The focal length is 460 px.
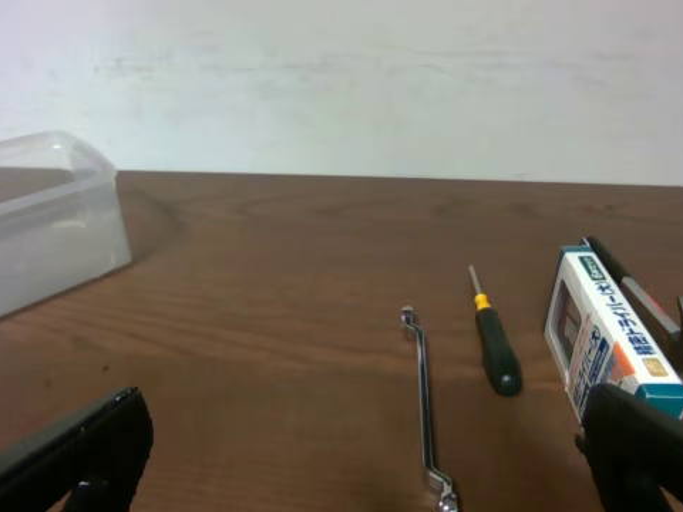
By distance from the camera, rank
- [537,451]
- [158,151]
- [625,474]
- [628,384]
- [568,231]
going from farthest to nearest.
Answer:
1. [158,151]
2. [568,231]
3. [537,451]
4. [628,384]
5. [625,474]

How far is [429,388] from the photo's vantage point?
310 millimetres

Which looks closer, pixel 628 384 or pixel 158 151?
pixel 628 384

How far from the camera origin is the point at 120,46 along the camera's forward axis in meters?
0.583

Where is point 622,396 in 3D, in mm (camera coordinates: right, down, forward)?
(52, 26, 83)

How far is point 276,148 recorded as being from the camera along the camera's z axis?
621mm

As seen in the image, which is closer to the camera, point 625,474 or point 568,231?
point 625,474

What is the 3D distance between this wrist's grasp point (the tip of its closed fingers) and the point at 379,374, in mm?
235

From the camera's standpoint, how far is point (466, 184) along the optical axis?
1.922ft

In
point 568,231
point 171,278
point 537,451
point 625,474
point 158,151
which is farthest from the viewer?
point 158,151

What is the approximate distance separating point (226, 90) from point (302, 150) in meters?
0.120

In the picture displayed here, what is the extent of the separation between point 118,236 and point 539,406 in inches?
15.17

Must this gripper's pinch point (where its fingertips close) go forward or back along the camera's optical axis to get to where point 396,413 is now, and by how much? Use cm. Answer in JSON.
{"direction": "forward", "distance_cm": 20.0}

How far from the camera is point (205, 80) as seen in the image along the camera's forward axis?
0.587 metres

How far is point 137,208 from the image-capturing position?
57.0 centimetres

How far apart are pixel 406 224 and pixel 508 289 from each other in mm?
146

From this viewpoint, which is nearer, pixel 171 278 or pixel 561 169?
pixel 171 278

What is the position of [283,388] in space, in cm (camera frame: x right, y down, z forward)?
(-3.9, 9.1, 31.8)

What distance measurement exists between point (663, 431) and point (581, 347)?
0.750ft

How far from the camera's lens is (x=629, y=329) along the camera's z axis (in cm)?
23.9

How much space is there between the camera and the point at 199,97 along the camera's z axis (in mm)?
600

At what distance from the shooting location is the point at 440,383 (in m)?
0.314

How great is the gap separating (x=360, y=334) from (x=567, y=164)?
0.380 meters

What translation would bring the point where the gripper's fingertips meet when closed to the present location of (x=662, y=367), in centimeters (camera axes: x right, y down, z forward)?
(15.1, 1.9, 12.0)

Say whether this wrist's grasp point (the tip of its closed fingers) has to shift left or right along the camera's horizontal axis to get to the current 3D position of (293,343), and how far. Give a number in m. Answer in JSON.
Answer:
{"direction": "left", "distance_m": 0.039}

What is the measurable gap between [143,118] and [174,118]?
0.046 m

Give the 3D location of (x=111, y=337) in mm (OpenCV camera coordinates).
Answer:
(-182, 65, 371)
